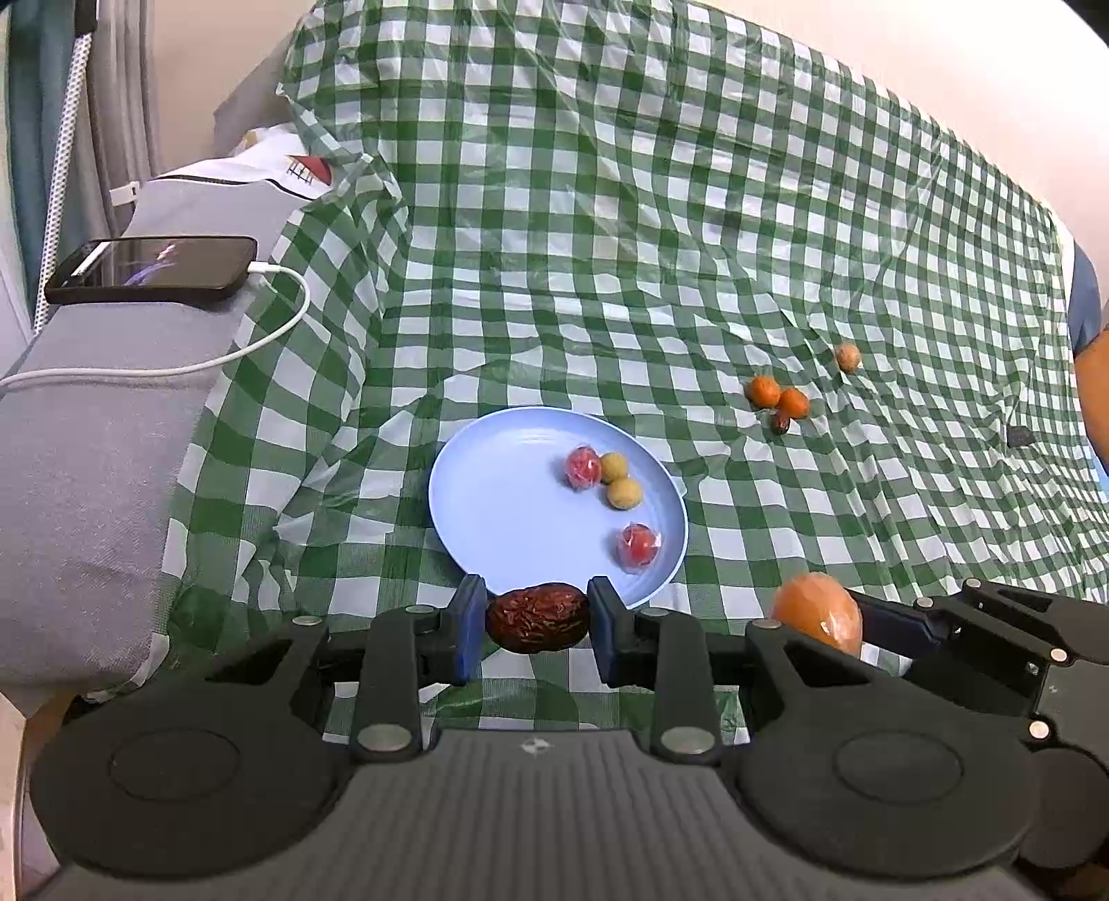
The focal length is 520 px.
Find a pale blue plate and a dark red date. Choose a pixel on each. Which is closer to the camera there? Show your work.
Pale blue plate: pixel (510, 520), depth ≈ 38.6 cm
Dark red date: pixel (540, 617), depth ≈ 13.4 cm
Depths: 13.4 < 38.6
Closer: dark red date
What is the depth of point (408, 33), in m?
0.465
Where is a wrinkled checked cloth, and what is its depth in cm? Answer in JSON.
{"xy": [617, 211], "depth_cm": 62.9}
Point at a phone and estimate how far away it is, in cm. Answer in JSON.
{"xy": [198, 270], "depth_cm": 26.9}
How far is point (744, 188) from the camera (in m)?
0.642
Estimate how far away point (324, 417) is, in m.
0.341
